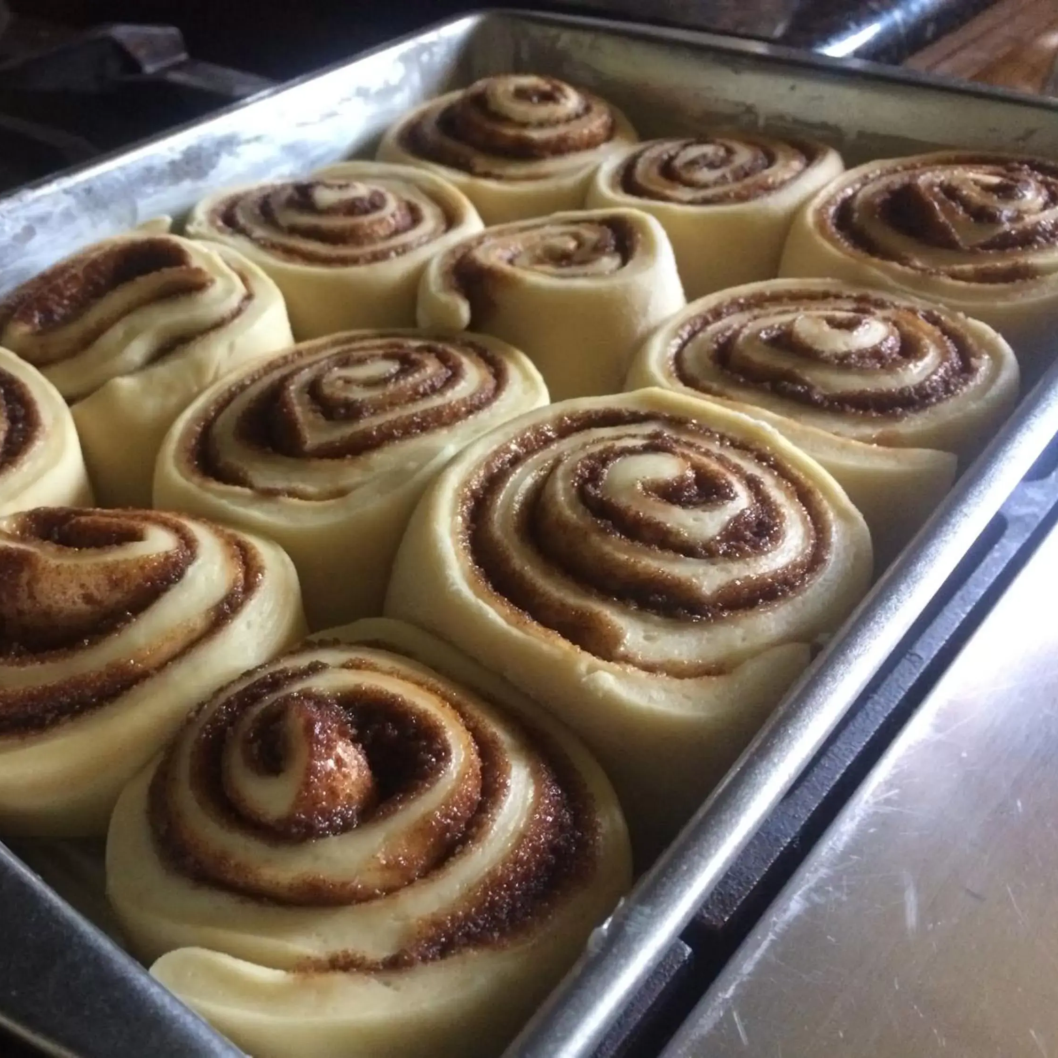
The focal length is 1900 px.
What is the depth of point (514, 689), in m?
0.299
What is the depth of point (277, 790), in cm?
27.1
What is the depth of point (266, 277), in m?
0.402
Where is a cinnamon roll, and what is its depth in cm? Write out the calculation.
Pixel: (636, 580)
Edges: (416, 512), (831, 631)
Apparent size = √((831 − 416)² + (631 − 512)²) = 432 px
Physical size ≈ 7.0 cm
Distance = focal length × physical size ÷ apparent size = 1900 × 7.0 ÷ 432 = 30.8 cm
